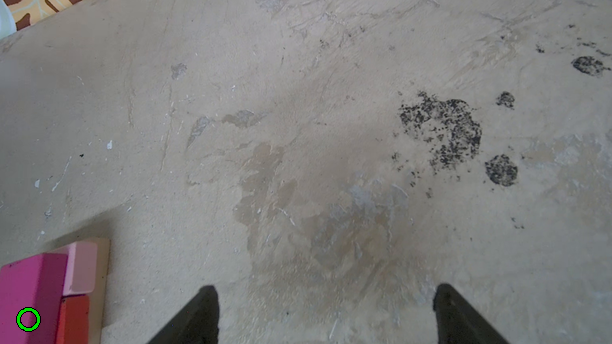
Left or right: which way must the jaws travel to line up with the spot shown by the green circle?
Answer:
left
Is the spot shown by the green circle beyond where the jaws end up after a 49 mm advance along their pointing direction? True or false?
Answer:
False
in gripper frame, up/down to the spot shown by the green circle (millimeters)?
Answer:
down by 56
